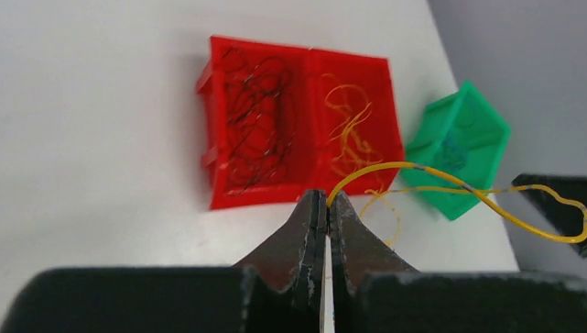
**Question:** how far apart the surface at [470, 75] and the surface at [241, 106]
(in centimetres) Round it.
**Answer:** roughly 49 cm

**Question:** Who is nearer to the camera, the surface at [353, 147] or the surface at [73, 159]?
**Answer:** the surface at [73, 159]

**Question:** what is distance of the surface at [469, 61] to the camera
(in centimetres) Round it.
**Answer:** roughly 73 cm

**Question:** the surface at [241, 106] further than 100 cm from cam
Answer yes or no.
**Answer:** no

